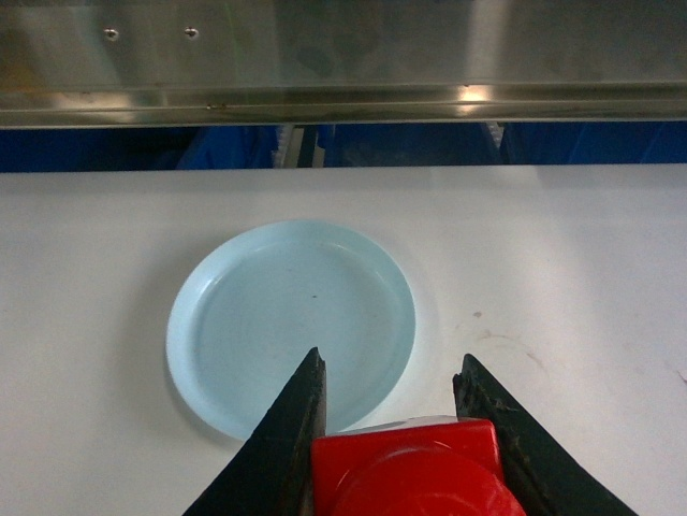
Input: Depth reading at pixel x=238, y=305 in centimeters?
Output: 34.6 centimetres, roughly.
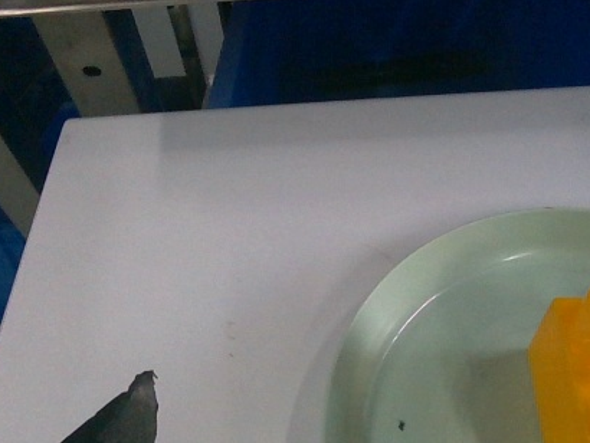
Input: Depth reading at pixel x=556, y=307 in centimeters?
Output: 17.8 centimetres, roughly.
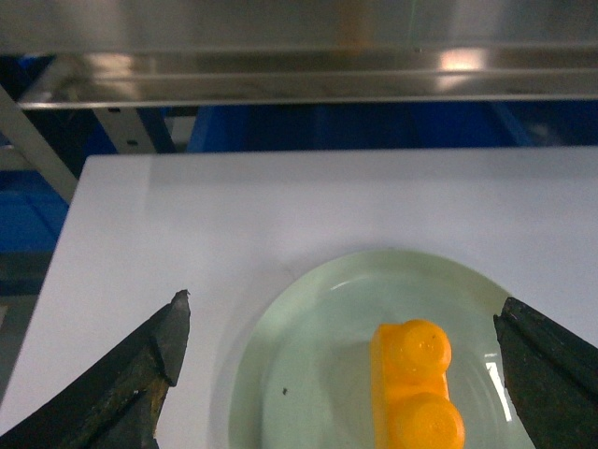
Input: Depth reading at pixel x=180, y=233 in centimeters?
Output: 27.1 centimetres, roughly.
